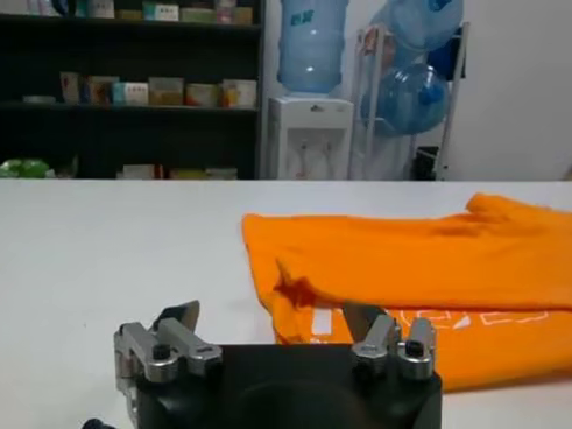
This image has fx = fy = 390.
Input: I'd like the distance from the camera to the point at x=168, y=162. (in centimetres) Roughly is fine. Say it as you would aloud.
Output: one hundred eighty-one centimetres
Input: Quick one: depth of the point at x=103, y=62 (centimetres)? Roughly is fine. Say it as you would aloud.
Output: one hundred sixty-four centimetres
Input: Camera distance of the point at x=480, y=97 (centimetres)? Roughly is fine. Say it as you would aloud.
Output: two hundred centimetres
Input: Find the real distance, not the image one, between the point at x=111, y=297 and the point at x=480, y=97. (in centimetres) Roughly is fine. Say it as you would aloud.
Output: two hundred thirteen centimetres
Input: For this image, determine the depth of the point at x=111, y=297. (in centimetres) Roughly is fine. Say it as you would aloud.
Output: thirty-one centimetres
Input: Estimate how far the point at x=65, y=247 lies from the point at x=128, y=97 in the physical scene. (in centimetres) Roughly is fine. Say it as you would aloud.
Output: one hundred forty-one centimetres
